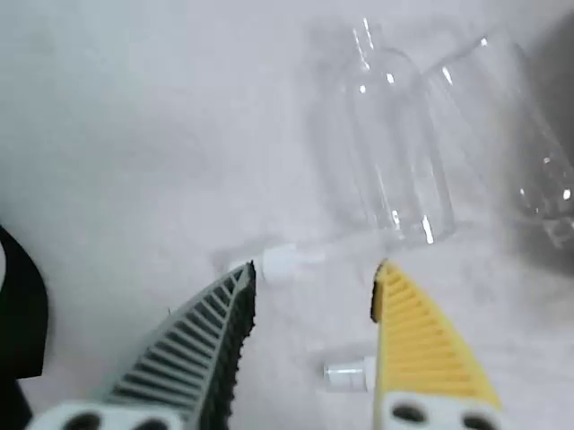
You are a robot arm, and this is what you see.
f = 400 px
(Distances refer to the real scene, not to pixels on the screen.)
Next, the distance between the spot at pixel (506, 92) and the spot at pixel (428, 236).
About 8.6 centimeters

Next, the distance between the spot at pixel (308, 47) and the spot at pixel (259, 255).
About 12.1 centimeters

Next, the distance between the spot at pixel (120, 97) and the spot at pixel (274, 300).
About 15.0 centimeters

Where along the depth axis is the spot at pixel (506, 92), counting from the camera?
About 21.4 centimeters

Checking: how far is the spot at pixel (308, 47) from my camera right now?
About 22.0 centimeters

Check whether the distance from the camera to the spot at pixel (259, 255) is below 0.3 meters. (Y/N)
Y

